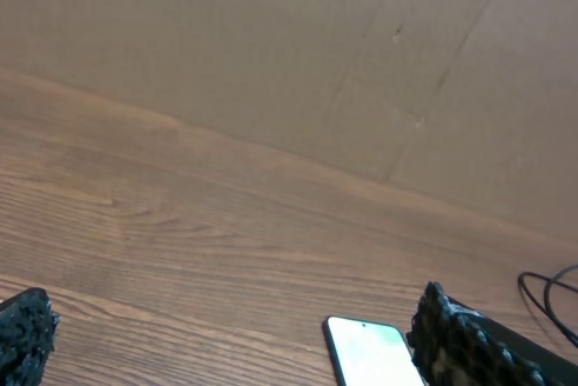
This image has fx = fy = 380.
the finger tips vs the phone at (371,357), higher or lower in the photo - higher
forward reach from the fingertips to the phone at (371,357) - 0.145 metres
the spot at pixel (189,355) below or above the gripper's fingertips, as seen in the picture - below
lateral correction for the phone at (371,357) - right
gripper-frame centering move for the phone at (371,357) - right 0.109 metres, down 0.200 metres
